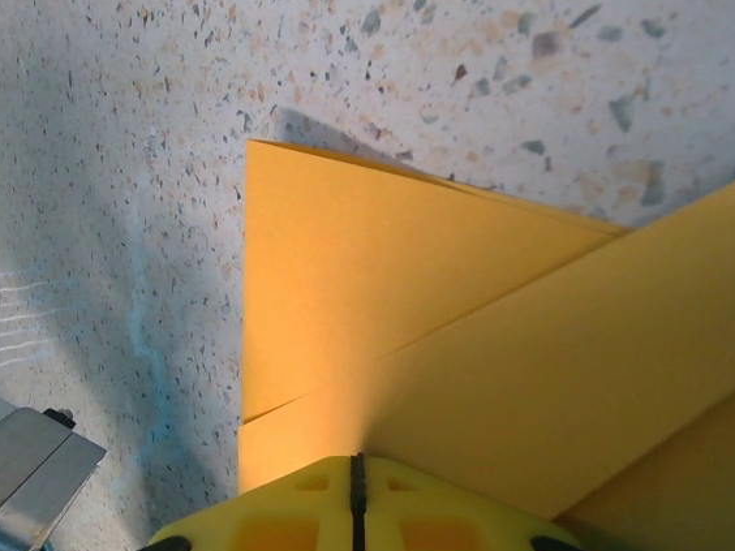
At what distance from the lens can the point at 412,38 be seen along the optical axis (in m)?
0.07

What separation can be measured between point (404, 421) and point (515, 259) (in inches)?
1.31

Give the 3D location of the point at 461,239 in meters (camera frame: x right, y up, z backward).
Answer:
(0.013, 0.005, -0.070)

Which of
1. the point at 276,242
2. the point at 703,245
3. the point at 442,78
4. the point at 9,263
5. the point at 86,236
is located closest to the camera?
the point at 703,245

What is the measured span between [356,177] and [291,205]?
0.02m

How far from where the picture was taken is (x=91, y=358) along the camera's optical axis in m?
0.20

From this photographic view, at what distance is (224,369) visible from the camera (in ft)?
0.42

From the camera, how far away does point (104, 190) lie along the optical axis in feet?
0.54

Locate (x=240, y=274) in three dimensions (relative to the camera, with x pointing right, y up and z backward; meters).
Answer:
(-0.029, 0.000, -0.116)

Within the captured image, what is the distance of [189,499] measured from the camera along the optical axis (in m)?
0.15

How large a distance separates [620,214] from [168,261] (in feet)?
0.38

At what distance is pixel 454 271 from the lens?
0.233ft

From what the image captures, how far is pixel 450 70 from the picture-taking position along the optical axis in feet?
0.23

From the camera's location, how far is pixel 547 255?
62mm

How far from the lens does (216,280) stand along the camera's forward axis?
4.84 inches

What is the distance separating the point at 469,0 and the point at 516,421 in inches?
2.19

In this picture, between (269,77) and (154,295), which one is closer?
(269,77)

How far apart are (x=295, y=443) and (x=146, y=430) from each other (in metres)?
0.09

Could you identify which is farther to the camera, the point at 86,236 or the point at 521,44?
the point at 86,236

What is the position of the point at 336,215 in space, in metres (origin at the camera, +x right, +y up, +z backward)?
(-0.005, 0.010, -0.085)

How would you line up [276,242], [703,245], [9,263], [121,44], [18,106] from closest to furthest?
[703,245] → [276,242] → [121,44] → [18,106] → [9,263]

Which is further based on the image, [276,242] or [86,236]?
[86,236]

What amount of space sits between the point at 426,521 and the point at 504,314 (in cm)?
3.0
